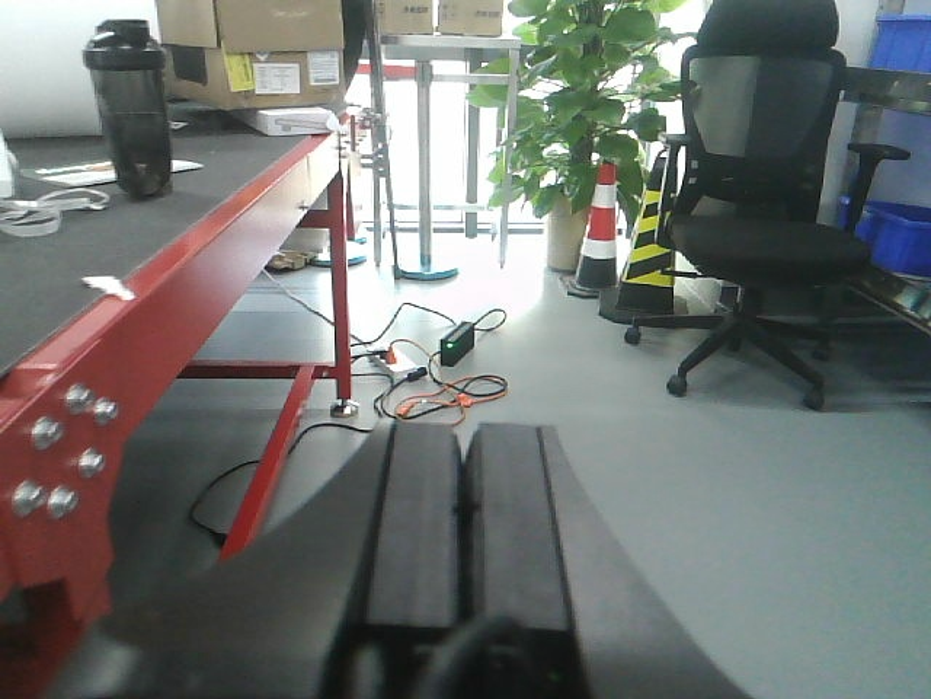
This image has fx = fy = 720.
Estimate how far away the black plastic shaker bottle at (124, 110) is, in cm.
82.6
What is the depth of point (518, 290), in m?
3.076
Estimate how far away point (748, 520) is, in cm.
168.5
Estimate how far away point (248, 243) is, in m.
0.911
